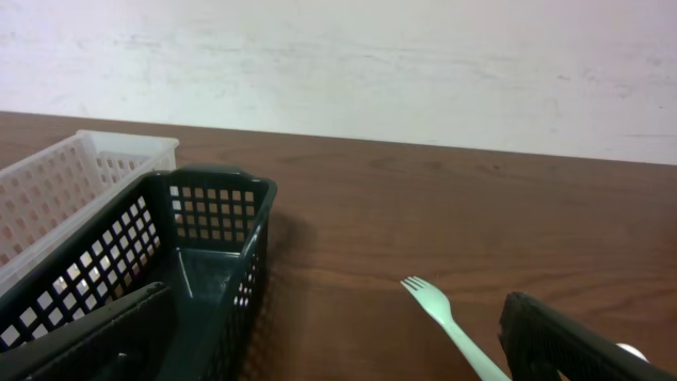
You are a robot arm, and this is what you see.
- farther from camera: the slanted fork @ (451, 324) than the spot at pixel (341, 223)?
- Nope
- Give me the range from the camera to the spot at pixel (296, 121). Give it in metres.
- 0.592m
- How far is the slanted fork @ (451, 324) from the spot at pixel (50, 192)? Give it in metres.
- 0.395m
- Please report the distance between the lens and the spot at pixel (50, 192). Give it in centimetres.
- 33.3cm
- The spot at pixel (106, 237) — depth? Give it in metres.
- 0.273m
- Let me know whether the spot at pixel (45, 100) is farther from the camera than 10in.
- Yep
